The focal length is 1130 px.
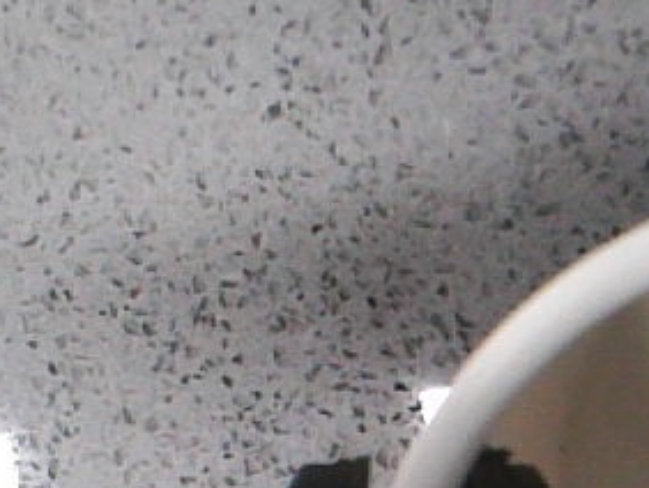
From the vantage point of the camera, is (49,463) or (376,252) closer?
(376,252)

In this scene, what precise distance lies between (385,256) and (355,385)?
0.023m

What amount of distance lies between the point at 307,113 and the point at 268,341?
0.040m

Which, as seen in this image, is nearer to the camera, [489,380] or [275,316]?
[489,380]

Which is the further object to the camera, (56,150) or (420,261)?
(56,150)

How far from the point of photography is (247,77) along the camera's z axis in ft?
0.640

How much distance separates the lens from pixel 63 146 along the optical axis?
20.8cm

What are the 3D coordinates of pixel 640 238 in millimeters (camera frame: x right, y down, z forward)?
(28, -1, 99)

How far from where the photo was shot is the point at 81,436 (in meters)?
0.211

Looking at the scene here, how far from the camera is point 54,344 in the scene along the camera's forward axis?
21.1 cm

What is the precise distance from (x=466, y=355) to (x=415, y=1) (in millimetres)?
59

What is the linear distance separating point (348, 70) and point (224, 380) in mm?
59

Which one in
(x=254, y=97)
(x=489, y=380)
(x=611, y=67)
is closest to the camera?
(x=489, y=380)

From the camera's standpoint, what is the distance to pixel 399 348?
0.189m

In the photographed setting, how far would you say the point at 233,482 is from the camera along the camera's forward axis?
0.661ft

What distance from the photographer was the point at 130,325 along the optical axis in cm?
20.6

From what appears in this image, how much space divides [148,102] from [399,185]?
48 mm

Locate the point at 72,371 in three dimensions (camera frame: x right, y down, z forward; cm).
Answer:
(-4.6, 2.3, 21.1)

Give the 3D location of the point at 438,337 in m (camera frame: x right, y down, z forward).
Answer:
(0.019, 0.016, 0.187)

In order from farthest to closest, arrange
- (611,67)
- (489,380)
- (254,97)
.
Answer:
(254,97) → (611,67) → (489,380)

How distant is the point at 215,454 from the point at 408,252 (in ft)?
0.169

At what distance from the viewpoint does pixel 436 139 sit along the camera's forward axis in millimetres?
185

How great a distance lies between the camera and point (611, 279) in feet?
0.323
